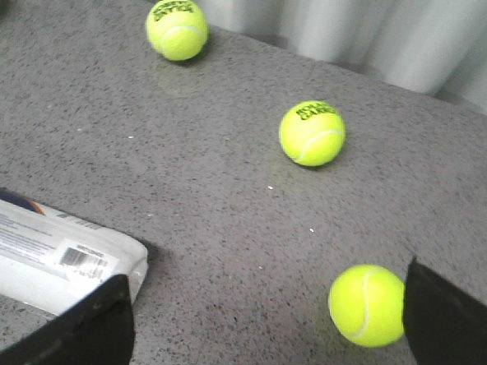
Looking down the gripper's axis, the fingertips are behind the tennis ball at (366, 293) by 7 inches.
Relative to the jaws, the side-to-side position of the tennis ball at (366, 293) is 3 inches to the right.
